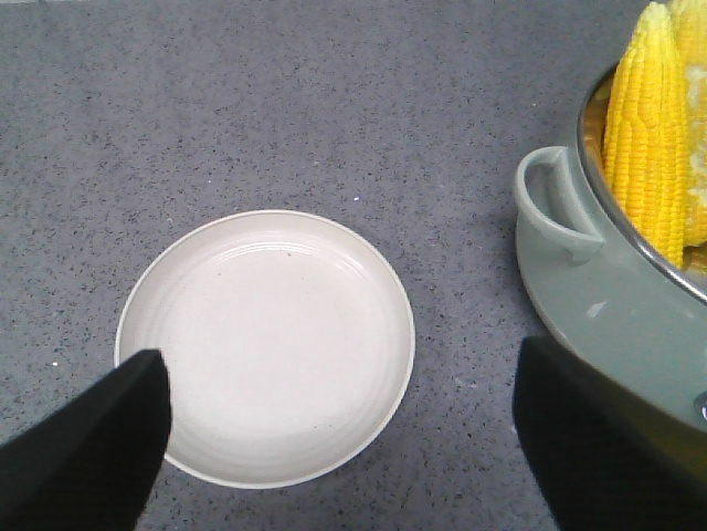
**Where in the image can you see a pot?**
[601, 300]

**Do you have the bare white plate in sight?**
yes

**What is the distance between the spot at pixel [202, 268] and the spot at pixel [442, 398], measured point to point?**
Somewhere around 19.2 centimetres.

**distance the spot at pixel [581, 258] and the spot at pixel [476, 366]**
They're about 11.2 centimetres apart.

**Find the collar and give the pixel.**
I don't see any collar in this image.

